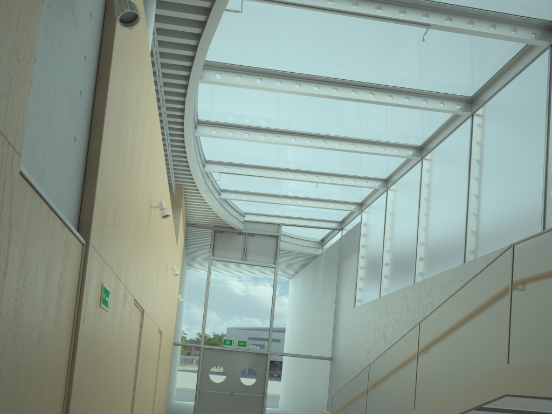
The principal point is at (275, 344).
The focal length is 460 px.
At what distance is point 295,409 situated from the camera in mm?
13661

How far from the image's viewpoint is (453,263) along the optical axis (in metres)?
7.68

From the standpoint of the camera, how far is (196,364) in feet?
43.4

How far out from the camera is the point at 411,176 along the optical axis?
967 centimetres

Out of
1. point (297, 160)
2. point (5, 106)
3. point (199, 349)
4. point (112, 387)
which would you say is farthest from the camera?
point (199, 349)

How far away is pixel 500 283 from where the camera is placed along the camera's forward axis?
154 inches

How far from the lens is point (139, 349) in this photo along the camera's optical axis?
545 centimetres

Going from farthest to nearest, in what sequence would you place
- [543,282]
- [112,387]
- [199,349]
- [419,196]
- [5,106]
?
[199,349]
[419,196]
[112,387]
[543,282]
[5,106]

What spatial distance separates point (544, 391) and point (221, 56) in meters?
6.18

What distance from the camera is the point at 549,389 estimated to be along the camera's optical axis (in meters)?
3.24

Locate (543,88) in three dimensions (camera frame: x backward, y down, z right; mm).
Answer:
(-5935, -3317, 3469)

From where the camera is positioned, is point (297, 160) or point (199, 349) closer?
point (297, 160)

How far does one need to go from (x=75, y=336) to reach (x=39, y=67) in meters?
1.31

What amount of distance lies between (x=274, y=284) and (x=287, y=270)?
62 cm

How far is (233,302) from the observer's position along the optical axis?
533 inches

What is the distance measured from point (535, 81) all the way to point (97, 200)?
6248 millimetres

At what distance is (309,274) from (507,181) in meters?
7.85

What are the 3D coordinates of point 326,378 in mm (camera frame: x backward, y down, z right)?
(-13883, 1049, 1544)

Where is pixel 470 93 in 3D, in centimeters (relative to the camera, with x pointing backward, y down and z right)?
(-734, -402, 312)

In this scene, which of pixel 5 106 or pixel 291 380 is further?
pixel 291 380

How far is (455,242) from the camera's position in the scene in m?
7.68

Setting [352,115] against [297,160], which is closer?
[352,115]

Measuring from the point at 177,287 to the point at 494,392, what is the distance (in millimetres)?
9575
